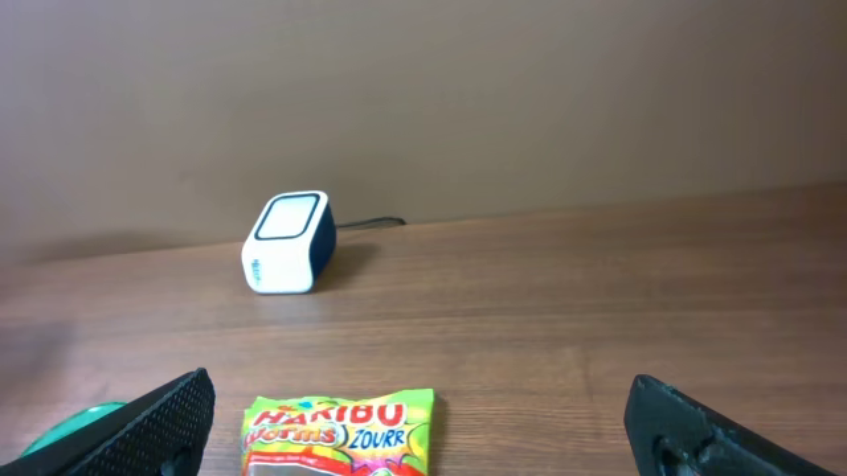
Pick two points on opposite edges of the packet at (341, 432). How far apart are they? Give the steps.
Actual span ≈ 12.6 cm
Endpoints: (242, 432), (429, 432)
Apparent span = 429 - 242 = 187 px
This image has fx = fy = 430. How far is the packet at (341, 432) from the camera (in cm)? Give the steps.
Distance from the camera = focal length * actual span / apparent span = 430 * 12.6 / 187 = 29.0 cm
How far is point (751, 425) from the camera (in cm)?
27.4
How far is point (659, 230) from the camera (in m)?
0.51
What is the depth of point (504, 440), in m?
0.29
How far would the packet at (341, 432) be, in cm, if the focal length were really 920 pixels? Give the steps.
Distance from the camera = focal length * actual span / apparent span = 920 * 12.6 / 187 = 62.0 cm
